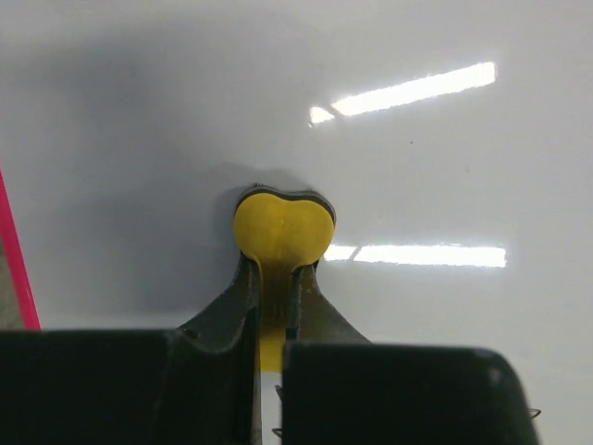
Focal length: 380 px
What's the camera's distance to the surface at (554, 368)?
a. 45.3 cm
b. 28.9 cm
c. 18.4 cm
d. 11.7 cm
c.
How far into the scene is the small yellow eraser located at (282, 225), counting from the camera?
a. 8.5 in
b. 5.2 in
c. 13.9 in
b.
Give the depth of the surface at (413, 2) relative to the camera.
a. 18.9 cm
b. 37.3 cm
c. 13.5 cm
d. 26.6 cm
c.
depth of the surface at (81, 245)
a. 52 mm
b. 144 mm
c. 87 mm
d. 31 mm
b.
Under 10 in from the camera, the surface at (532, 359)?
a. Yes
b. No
a.
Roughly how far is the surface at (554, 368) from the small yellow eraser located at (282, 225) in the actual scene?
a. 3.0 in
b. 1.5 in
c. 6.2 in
c.
